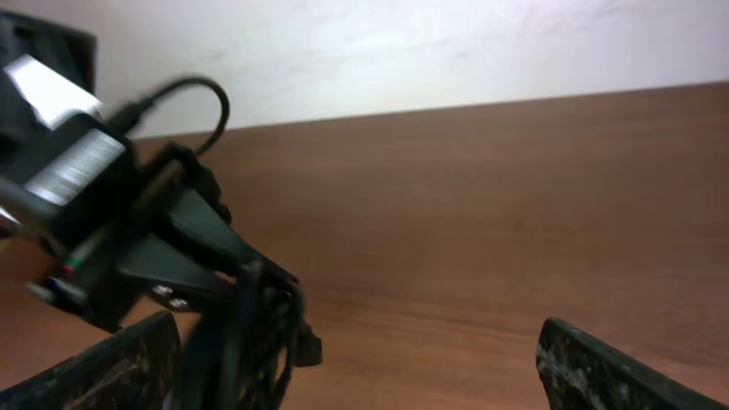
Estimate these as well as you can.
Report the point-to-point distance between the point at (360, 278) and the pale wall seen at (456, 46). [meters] 0.394
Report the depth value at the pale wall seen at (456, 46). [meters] 0.588
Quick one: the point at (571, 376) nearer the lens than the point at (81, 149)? yes
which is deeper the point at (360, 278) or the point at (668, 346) point at (360, 278)
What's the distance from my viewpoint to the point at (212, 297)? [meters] 0.177
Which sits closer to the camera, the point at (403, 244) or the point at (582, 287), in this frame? point at (582, 287)
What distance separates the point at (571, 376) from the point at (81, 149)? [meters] 0.172
